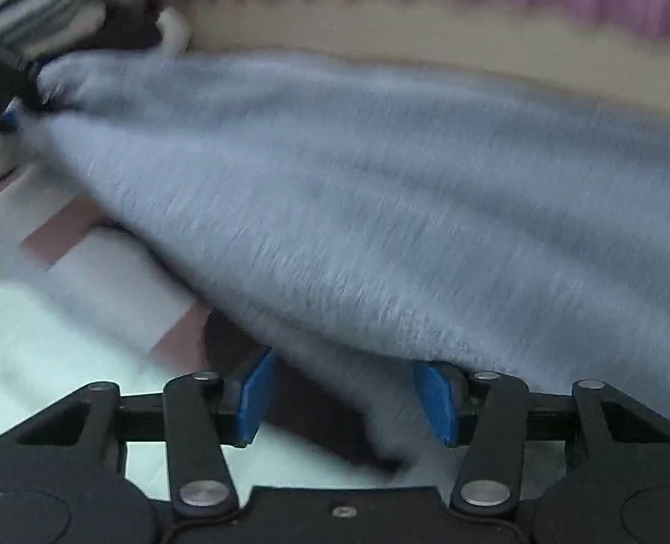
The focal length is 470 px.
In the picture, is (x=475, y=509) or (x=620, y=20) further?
(x=620, y=20)

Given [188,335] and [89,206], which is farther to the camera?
[89,206]

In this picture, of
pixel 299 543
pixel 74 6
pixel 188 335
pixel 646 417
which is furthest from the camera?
pixel 74 6

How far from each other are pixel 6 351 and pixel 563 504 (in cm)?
27.7

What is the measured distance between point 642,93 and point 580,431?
1.261 feet

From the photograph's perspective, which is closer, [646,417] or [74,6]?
[646,417]

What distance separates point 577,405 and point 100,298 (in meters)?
0.26

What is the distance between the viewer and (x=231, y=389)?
10.0 centimetres

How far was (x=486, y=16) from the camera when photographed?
374 millimetres

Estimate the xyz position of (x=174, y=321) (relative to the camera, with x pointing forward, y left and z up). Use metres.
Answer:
(0.248, 0.087, -0.027)

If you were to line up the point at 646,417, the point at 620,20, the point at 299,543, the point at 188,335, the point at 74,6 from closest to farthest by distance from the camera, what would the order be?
the point at 299,543 < the point at 646,417 < the point at 188,335 < the point at 620,20 < the point at 74,6

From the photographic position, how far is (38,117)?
0.30m

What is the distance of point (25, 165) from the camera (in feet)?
1.44

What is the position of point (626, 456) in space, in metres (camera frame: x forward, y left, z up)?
(0.061, -0.046, -0.030)

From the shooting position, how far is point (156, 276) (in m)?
0.28

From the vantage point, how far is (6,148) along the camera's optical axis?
423mm

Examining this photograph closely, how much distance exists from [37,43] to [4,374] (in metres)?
0.39

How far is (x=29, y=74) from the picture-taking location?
0.920ft

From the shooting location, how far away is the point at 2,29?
0.36 m

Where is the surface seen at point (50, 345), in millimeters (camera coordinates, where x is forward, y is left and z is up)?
(230, 158, -43)

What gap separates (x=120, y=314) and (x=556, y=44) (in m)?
0.40

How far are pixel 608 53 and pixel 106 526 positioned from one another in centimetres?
43.9

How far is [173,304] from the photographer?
10.08 inches
